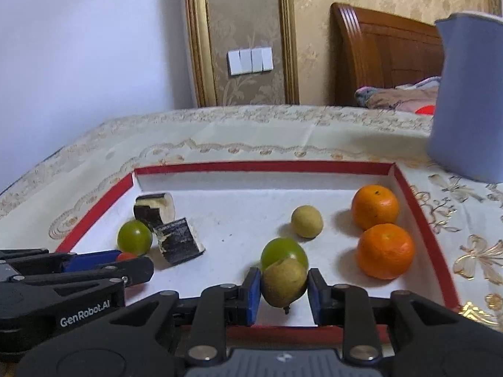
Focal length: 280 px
The width across the yellow-brown round fruit @ <306, 218> works out to 3 cm.
The depth of the tray is 29 cm.
As far as I can tell, the tall blue kettle is 28 cm from the camera.
